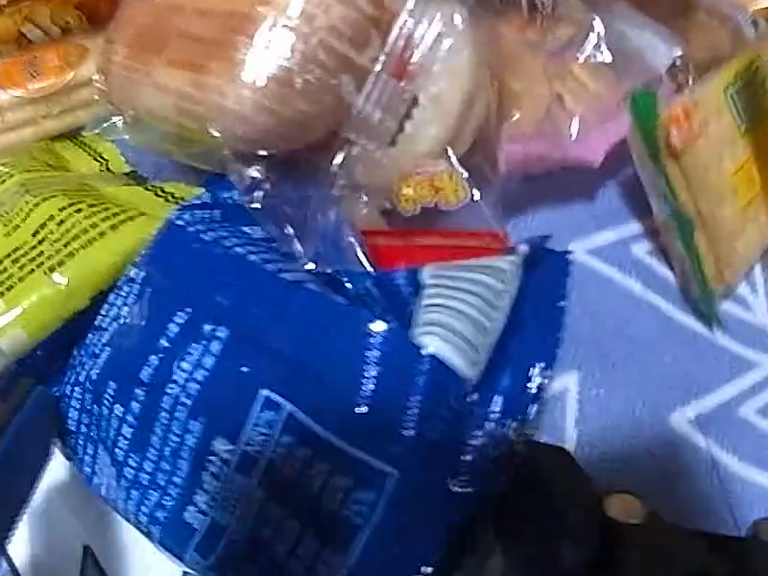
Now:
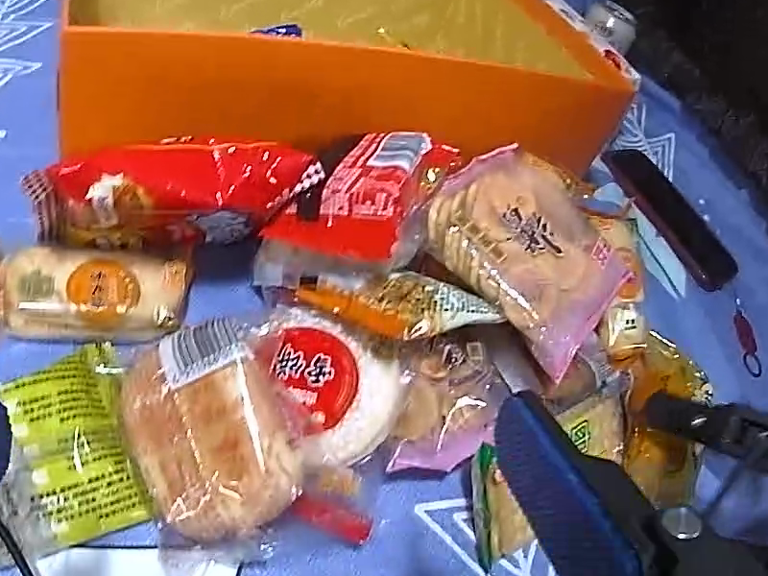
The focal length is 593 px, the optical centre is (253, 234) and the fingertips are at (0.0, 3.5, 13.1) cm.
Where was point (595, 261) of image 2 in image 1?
out of view
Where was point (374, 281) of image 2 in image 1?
out of view
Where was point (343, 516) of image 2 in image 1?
[453, 237]
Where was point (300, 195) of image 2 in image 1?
out of view
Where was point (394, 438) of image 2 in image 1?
[497, 118]
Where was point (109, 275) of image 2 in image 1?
[47, 53]
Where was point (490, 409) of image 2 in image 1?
[623, 72]
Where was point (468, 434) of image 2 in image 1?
[605, 116]
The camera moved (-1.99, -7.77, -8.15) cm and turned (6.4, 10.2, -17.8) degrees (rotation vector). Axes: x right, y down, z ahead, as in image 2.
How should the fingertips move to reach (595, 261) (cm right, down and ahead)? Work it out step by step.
Same point in image 1: out of view, so can't triangulate
Depth by eye ≈ 23.5 cm
Right of the camera ≈ 15.4 cm
Down from the camera ≈ 1.2 cm
From the fingertips = (right, down, depth) − fingertips = (15.4, 1.2, 23.5) − (0.0, 3.5, 13.1) = (15.4, -2.3, 10.4) cm
Between the fingers? no
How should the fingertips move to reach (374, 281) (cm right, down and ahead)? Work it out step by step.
Same point in image 1: out of view, so can't triangulate
Depth by eye ≈ 22.6 cm
Right of the camera = (x − centre x) × depth ÷ focal length = (374 − 253) × 22.6 ÷ 593 = 4.6 cm
Down from the camera = (y − centre y) × depth ÷ focal length = (281 − 234) × 22.6 ÷ 593 = 1.8 cm
From the fingertips = (right, down, depth) − fingertips = (4.6, 1.8, 22.6) − (0.0, 3.5, 13.1) = (4.6, -1.7, 9.5) cm
Between the fingers? no
